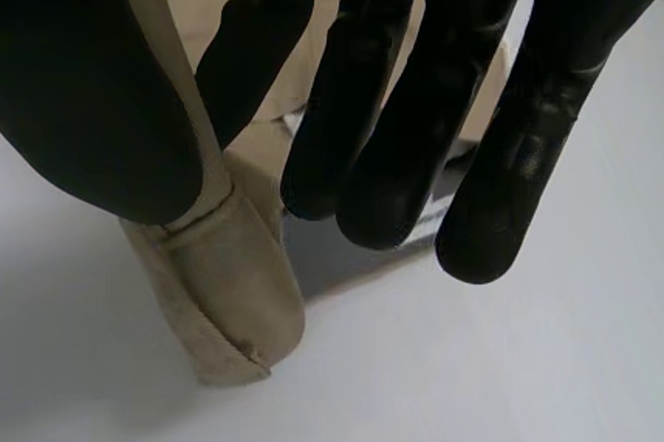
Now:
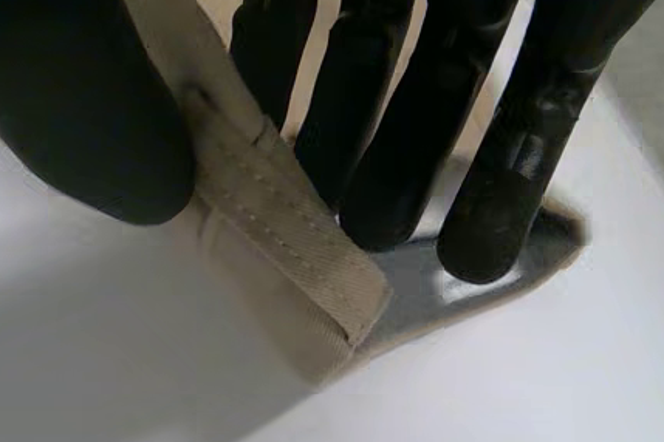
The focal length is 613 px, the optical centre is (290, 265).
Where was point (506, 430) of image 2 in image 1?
[573, 349]
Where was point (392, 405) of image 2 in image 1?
[496, 314]
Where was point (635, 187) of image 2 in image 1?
out of view
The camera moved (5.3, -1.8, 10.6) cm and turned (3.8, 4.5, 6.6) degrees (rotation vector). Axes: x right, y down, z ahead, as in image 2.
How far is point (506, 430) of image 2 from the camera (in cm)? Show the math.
In image 1: (573, 349)
Lens distortion: small
Corrected for the turn = (573, 349) rotated by (-3.8, -4.5, -6.6) degrees = (529, 358)
Parallax in y = 358 - 430 = -72 px
Pixels from centre = 358 - 265 = 93 px
Depth = (focal length × move down - pixels from centre × move ahead) / parallax = (613 × (-1.8) - 93 × 10.6) / (-72) = (-1103.4 - 985.8) / (-72) = -2089.2 / (-72) = 29.0 cm
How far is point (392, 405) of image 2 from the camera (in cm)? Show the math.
In image 1: (496, 314)
Lens distortion: small
Corrected for the turn = (496, 314) rotated by (-3.8, -4.5, -6.6) degrees = (451, 333)
Parallax in y = 333 - 405 = -72 px
Pixels from centre = 333 - 265 = 68 px
Depth = (focal length × move down - pixels from centre × move ahead) / parallax = (613 × (-1.8) - 68 × 10.6) / (-72) = (-1103.4 - 720.8) / (-72) = -1824.2 / (-72) = 25.3 cm
